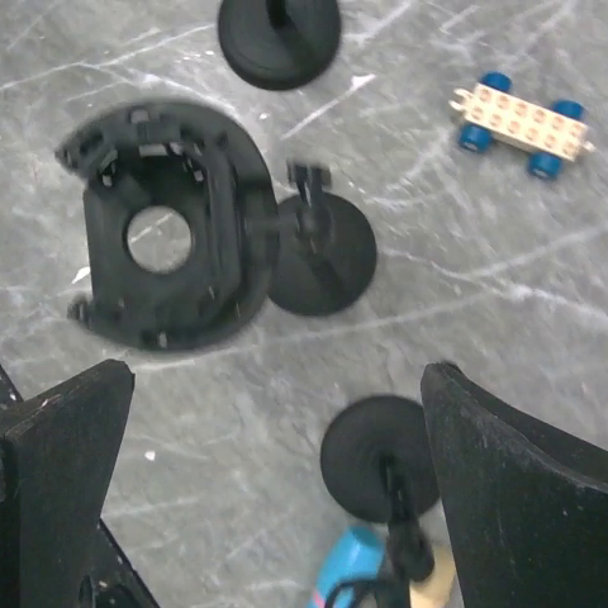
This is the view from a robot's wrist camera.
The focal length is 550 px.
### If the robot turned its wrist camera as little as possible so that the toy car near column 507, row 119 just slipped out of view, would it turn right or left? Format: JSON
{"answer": "left"}

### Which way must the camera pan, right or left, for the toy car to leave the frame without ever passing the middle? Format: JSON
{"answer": "left"}

